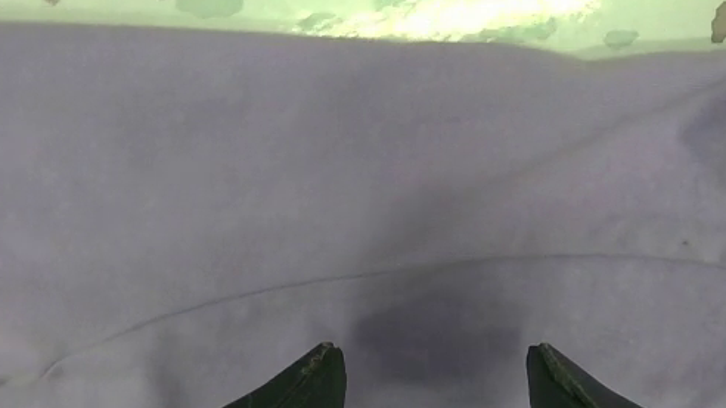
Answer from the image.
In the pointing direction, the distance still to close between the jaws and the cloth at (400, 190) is 0.035 metres.
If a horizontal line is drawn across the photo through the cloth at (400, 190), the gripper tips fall below it.
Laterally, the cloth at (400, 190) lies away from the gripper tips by 0.009 metres to the left.
